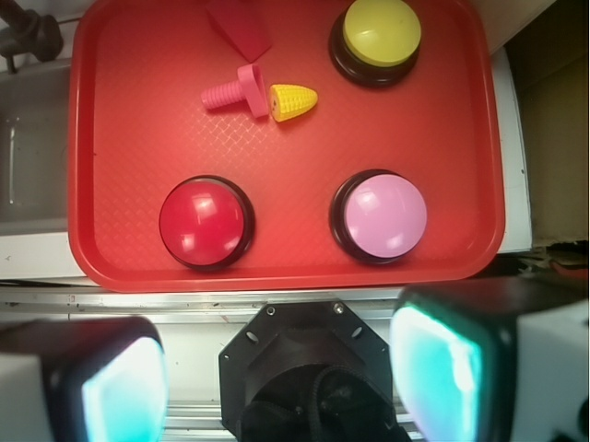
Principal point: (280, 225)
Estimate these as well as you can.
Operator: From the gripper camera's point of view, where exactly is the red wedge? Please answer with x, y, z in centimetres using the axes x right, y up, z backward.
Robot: (-3.8, 19.7, -29.2)
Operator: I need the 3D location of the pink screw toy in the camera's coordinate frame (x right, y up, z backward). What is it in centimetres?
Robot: (-3.8, 12.0, -27.0)
